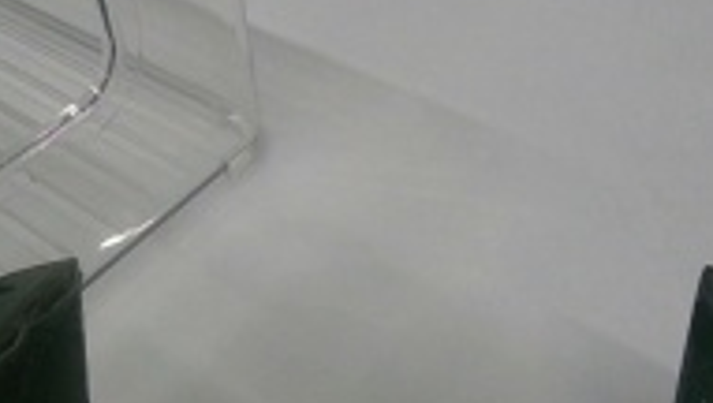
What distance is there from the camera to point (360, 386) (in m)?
0.139

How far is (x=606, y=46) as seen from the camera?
0.205m

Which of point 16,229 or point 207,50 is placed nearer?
point 16,229

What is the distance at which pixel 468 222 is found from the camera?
16.5 centimetres

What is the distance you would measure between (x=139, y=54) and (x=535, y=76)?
0.319ft

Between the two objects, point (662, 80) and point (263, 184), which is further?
point (662, 80)

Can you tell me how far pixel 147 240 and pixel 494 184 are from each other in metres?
0.073

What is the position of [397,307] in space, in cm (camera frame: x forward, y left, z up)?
(15.1, -0.7, -2.0)

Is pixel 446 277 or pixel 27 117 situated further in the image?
pixel 27 117

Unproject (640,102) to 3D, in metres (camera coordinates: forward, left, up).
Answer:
(0.190, -0.063, 0.022)

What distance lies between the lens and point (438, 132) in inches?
7.27

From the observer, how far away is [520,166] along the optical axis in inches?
6.95

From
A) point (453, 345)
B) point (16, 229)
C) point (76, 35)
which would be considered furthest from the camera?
point (76, 35)

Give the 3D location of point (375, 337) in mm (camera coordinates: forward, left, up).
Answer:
(146, -3, -25)

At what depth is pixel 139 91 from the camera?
0.643ft

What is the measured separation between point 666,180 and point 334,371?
0.082m

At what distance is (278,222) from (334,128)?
0.100 ft

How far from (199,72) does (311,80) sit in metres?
0.028

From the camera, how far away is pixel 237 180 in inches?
6.90

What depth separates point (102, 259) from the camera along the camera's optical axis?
0.526 ft

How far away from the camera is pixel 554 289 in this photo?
15.4 centimetres

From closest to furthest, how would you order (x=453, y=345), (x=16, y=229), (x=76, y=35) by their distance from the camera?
(x=453, y=345) → (x=16, y=229) → (x=76, y=35)

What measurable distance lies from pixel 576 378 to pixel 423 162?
2.32 inches
